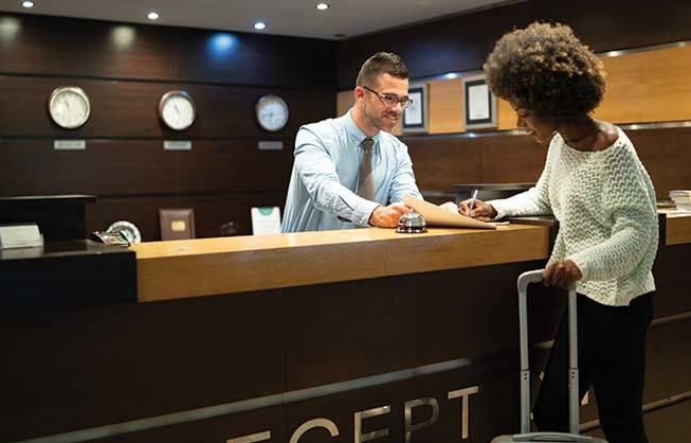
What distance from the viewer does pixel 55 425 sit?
6.01 ft

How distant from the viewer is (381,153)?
3.39 metres

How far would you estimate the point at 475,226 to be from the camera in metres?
2.50

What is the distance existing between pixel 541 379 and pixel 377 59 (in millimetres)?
1321

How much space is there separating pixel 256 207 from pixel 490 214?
4.78 metres

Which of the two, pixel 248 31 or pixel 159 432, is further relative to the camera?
pixel 248 31

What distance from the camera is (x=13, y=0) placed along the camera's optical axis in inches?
224

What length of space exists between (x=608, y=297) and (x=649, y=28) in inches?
133

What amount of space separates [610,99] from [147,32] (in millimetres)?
3696

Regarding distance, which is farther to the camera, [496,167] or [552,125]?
[496,167]

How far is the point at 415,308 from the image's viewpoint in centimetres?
242

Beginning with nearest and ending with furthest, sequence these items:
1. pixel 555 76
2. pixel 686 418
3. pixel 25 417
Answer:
pixel 25 417
pixel 555 76
pixel 686 418

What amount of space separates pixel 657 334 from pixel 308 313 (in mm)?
1586

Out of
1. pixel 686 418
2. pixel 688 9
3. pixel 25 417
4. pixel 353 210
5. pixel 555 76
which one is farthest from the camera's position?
pixel 688 9

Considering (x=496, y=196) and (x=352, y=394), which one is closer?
(x=352, y=394)

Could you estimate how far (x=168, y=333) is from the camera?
1.97 metres

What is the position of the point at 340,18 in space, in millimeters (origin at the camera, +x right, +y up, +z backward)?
(-43, 1620, -6523)

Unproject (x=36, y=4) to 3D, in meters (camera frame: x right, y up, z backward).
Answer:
(-2.23, 1.56, -5.85)

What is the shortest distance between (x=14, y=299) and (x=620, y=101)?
4436 mm

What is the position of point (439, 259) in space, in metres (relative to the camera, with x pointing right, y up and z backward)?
(0.27, -0.11, -2.36)

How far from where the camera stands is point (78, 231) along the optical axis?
211 cm

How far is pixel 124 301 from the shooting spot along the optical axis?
181cm

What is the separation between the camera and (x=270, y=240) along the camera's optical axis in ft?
7.30
